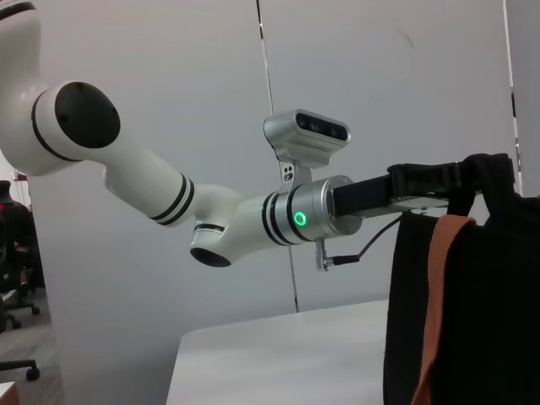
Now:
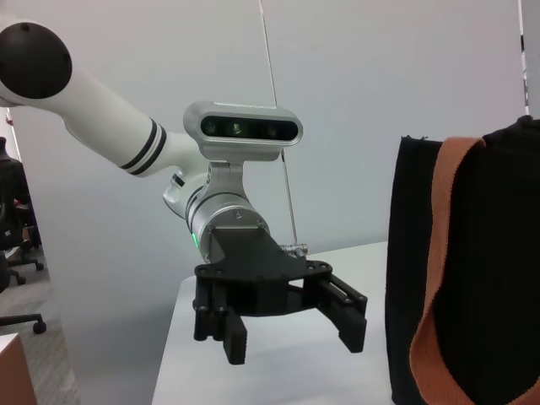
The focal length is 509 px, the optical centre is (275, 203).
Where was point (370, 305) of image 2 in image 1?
[370, 364]
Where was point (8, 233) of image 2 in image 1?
[6, 276]
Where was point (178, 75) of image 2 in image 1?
[189, 134]
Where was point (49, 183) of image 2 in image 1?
[59, 233]
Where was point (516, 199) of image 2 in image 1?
[505, 275]
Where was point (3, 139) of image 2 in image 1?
[8, 183]
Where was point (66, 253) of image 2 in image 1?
[71, 302]
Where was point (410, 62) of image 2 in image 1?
[408, 126]
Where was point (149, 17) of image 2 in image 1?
[164, 80]
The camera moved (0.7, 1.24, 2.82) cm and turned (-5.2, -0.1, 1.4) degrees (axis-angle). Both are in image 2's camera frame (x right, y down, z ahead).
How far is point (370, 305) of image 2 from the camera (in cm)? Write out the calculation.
Match in image 1: (370, 364)
Lens distortion: small
With the camera's turn undone = (370, 364) rotated by (5.2, 0.1, -1.4) degrees = (372, 312)
Disparity in y = 312 - 305 = 7 px, too small to triangulate
Depth: about 60.4 cm
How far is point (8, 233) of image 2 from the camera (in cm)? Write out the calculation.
Match in image 1: (6, 276)
Lens distortion: small
With the camera's turn undone = (6, 276) rotated by (5.2, 0.1, -1.4) degrees = (11, 236)
Disparity in x = 11 - 8 = 3 px, too small to triangulate
Depth: about 329.3 cm
